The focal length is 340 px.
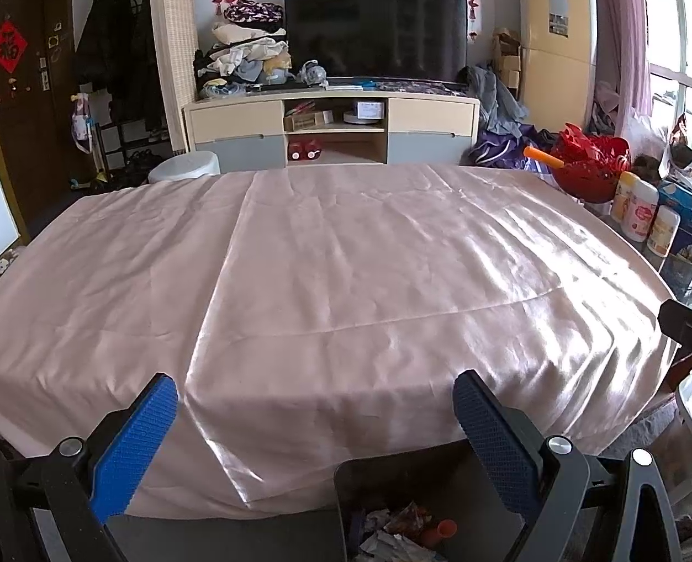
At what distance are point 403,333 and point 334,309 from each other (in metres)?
0.067

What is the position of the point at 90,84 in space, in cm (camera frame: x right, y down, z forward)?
(-159.2, -127.1, 143.4)

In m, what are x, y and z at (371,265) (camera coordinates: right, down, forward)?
(0.028, -0.016, 0.366)

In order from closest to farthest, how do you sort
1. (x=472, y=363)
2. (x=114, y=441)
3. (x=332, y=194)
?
(x=114, y=441)
(x=472, y=363)
(x=332, y=194)

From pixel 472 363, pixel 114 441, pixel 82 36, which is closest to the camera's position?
pixel 114 441

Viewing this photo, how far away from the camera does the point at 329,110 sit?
1.593 m

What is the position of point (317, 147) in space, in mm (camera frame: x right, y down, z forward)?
(-138, -694, 1674)

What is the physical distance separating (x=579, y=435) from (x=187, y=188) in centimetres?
74.4

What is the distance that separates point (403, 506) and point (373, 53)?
201.3 cm

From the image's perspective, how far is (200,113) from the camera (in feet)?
4.514

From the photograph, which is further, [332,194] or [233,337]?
[332,194]

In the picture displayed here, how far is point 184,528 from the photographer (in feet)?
1.332

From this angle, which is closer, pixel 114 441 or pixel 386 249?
pixel 114 441

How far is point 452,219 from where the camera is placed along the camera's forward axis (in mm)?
460

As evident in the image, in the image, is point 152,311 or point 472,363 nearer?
point 472,363

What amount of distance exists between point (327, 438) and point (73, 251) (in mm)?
455

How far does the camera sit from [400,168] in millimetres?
639

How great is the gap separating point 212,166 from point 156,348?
1.205 meters

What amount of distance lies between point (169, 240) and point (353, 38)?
1752 mm

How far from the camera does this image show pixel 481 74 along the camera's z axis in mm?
1579

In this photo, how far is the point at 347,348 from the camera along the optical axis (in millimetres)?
270

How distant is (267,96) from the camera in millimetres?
1400

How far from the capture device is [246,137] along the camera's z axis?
148.0 centimetres
